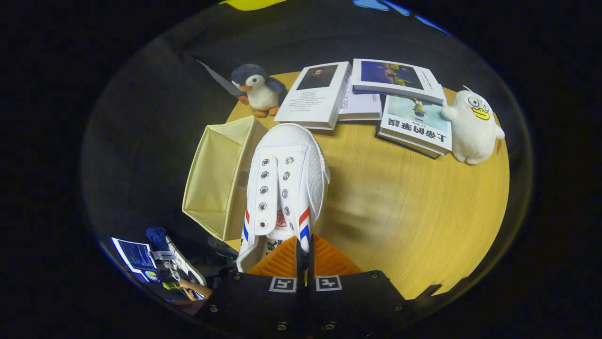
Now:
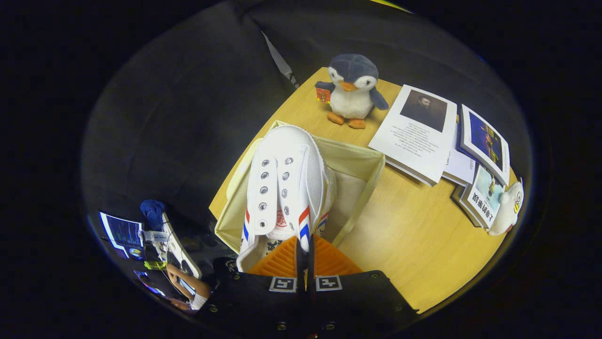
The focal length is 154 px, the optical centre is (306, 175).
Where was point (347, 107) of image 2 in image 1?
[257, 102]
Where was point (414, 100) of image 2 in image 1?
[308, 75]
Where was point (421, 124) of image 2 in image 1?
[311, 89]
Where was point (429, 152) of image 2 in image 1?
[316, 104]
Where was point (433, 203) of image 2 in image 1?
[356, 147]
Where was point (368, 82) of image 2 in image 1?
[254, 79]
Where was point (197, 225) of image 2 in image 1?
[201, 247]
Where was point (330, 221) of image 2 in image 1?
hidden
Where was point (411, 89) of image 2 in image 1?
[308, 69]
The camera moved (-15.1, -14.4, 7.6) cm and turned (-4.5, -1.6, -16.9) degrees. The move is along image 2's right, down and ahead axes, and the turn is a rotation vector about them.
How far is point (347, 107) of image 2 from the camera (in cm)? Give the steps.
In image 1: (257, 102)
Lens distortion: too large to triangulate
Depth by eye ≈ 32.1 cm
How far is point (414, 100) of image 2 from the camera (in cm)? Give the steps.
In image 1: (308, 75)
Lens distortion: too large to triangulate
Depth by eye ≈ 27.9 cm
